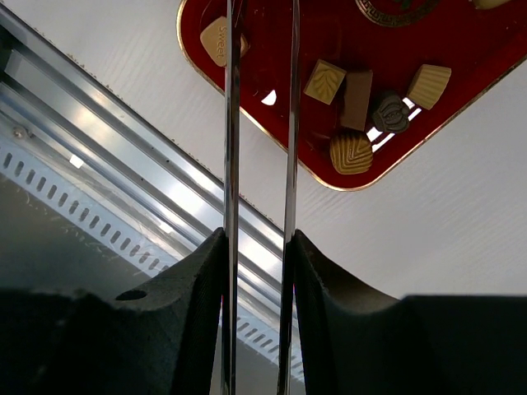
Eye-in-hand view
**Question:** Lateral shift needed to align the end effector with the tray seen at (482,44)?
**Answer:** right by 132 mm

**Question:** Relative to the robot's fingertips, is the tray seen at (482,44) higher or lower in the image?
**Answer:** higher

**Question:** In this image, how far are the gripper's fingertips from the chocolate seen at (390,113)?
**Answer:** around 120 mm

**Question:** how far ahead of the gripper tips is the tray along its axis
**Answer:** around 111 mm

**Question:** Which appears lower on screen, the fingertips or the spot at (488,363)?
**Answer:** the spot at (488,363)

